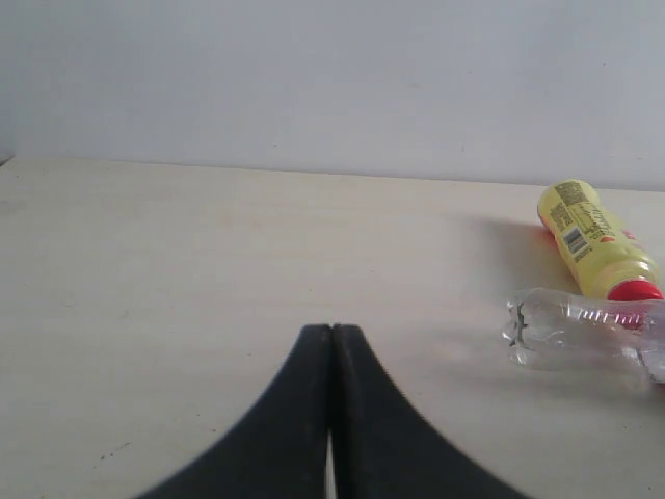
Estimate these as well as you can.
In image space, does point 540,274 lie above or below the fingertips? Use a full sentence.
Point 540,274 appears above the fingertips in the 2D image.
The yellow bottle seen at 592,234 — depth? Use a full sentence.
From where the picture was taken, the yellow bottle seen at 592,234 is about 48.9 centimetres away.
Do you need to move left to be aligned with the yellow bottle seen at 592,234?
No.
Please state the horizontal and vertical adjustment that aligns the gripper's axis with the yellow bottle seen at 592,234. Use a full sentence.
The alignment correction needed for the yellow bottle seen at 592,234 in the gripper's own frame is 24.7 centimetres to the right and 10.7 centimetres down.
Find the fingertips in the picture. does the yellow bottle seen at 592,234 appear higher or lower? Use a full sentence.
The yellow bottle seen at 592,234 is higher in the picture.
